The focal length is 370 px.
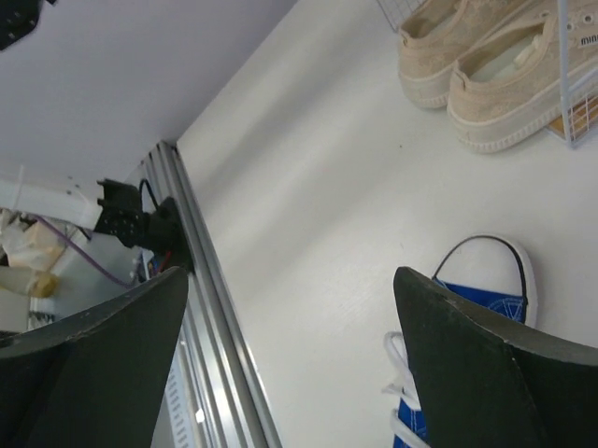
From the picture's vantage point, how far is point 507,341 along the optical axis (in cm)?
7.7

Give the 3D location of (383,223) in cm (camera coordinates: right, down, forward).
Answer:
(9.7, -0.4, 42.0)

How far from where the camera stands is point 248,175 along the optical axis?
1.954 ft

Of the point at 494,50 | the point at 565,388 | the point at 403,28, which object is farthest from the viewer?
the point at 403,28

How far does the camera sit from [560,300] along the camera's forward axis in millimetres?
299

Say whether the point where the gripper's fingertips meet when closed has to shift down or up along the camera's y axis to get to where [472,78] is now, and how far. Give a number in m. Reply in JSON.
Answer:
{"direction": "up", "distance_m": 0.153}

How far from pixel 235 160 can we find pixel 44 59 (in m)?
0.421

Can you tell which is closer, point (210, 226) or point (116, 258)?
point (210, 226)

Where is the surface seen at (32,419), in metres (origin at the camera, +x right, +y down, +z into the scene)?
(-0.046, 0.033, 0.062)

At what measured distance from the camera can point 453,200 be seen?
382 millimetres

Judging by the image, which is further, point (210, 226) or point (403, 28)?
point (210, 226)

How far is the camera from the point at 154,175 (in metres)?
0.781

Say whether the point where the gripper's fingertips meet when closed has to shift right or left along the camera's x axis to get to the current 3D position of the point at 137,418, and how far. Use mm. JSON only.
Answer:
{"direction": "left", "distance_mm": 42}

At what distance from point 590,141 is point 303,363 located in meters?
0.360

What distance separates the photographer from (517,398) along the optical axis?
6.8cm

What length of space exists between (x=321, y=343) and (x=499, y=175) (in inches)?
10.12

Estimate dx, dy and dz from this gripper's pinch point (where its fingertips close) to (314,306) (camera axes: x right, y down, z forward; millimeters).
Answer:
(22, 74, 285)

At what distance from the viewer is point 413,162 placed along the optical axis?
0.426 meters

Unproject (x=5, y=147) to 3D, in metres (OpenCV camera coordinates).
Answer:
(-0.610, -0.165, 0.751)

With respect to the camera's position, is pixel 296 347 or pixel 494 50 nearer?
pixel 494 50

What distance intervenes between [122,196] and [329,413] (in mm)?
447

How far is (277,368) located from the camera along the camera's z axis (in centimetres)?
43.3

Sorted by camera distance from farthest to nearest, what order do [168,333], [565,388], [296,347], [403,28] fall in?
[296,347], [403,28], [168,333], [565,388]

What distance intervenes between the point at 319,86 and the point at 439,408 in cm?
54.3

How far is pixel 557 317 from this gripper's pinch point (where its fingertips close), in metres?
0.265

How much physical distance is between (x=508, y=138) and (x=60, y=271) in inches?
37.85

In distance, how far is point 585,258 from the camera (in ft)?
0.982
